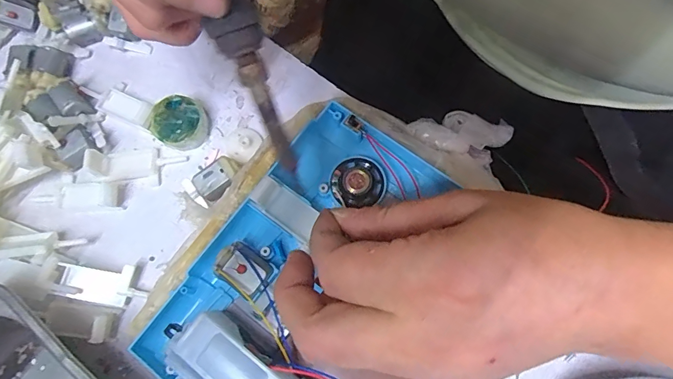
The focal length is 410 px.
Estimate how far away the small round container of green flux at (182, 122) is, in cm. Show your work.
Endpoints: (148, 122), (210, 122)
Physical span: about 4.0 cm
Span in pixels = 210 - 148 = 62 px
Depth = focal length * physical span / span in pixels = 410 * 4.0 / 62 = 26.5 cm
